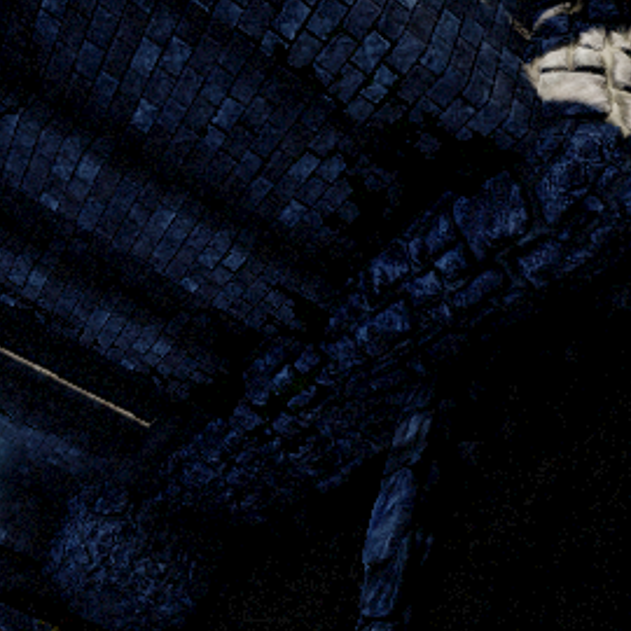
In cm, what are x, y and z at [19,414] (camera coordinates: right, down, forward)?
(-422, 145, 1149)

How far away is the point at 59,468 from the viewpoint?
13236 millimetres

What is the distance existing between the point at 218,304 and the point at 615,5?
187 inches

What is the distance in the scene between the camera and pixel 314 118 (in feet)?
20.0

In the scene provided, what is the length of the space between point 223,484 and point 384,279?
5.01 metres

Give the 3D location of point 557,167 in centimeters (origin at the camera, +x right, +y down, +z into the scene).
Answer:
(175, -106, 519)

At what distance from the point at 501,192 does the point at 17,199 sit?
5.06 metres

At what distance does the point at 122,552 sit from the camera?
1159cm

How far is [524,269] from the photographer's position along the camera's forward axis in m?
5.70

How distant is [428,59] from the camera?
5048mm

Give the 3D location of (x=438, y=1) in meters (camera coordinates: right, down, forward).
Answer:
(0.92, -2.29, 5.39)

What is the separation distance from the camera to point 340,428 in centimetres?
848

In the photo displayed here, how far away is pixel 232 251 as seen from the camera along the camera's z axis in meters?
7.18

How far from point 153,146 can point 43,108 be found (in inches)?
37.8

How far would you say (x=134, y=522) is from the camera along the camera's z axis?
38.9 ft

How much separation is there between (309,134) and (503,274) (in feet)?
6.45

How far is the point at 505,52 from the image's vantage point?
557cm
